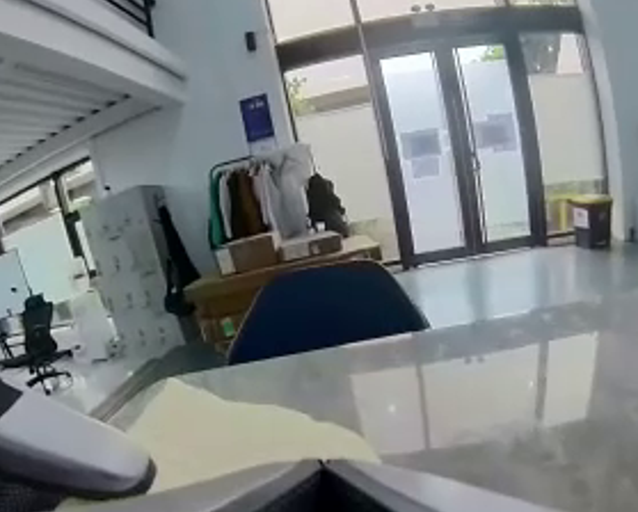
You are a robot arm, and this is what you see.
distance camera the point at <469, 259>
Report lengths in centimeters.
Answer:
Roughly 374.5 cm.
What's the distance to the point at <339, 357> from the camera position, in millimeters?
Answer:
About 518 mm.
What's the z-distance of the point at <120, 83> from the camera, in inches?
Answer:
104.5 in or so.
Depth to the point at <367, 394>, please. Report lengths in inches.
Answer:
It's 16.2 in away.
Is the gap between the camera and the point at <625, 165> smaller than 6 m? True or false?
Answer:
True.
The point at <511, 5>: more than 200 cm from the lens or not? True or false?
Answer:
True.
